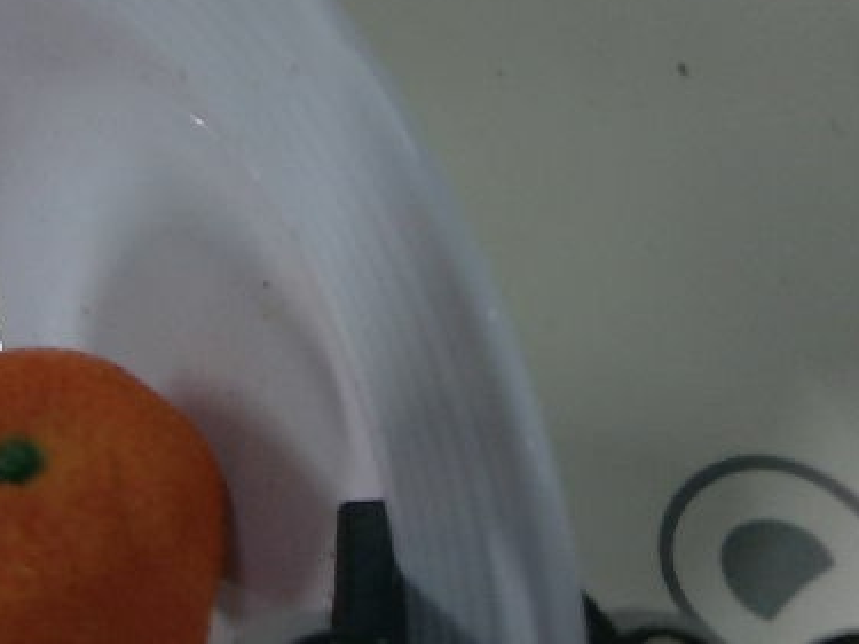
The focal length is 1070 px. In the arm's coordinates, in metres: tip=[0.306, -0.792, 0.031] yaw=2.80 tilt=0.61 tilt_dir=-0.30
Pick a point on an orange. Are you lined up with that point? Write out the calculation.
Orange: at (5, 535)
Going straight down, the gripper lands at: (514, 508)
Error right in the image ~ -0.054 m
Error up in the image ~ 0.006 m, after correcting for the viewing angle (in raw pixels, the point is below the landing spot)
Image right, in the arm's axes = (cos(yaw), sin(yaw)) = (cos(2.80), sin(2.80)) = (-0.942, 0.335)
Image up, in the arm's axes = (-sin(yaw), cos(yaw)) = (-0.335, -0.942)
Move = error right * image right + error up * image up = -0.054 * (-0.942, 0.335) + 0.006 * (-0.335, -0.942) = (0.049, -0.024) m
New position = tip + move = (0.306, -0.792) + (0.049, -0.024) = (0.355, -0.816) m
Distance to move = sqrt(0.049**2 + (-0.024)**2) = 0.055 m
Lined up (within 0.02 m)? 0.055 >= 0.02, so no
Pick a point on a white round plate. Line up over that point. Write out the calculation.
White round plate: at (76, 115)
Going straight down, the gripper lands at: (514, 508)
Error right in the image ~ -0.080 m
Error up in the image ~ 0.066 m
Image right, in the arm's axes = (cos(yaw), sin(yaw)) = (cos(2.80), sin(2.80)) = (-0.942, 0.335)
Image up, in the arm's axes = (-sin(yaw), cos(yaw)) = (-0.335, -0.942)
Move = error right * image right + error up * image up = -0.080 * (-0.942, 0.335) + 0.066 * (-0.335, -0.942) = (0.053, -0.089) m
New position = tip + move = (0.306, -0.792) + (0.053, -0.089) = (0.359, -0.881) m
Distance to move = sqrt(0.053**2 + (-0.089)**2) = 0.104 m
Lined up already (within 0.02 m)? 0.104 >= 0.02, so no
